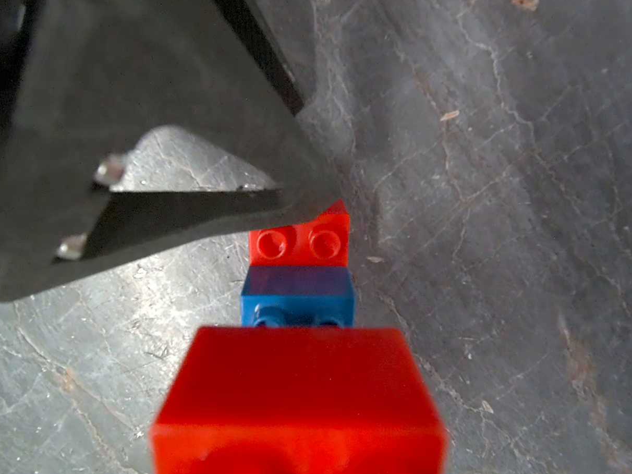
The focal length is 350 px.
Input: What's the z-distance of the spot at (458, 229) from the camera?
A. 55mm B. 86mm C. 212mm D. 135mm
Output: D
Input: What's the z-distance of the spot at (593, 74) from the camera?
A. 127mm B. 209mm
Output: A
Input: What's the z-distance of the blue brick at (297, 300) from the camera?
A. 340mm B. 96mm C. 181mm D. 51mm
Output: B
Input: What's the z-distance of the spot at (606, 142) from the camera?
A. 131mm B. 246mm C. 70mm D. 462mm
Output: A
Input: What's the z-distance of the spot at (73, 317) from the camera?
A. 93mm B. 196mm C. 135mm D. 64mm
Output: C
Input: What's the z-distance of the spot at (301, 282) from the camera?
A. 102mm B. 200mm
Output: A
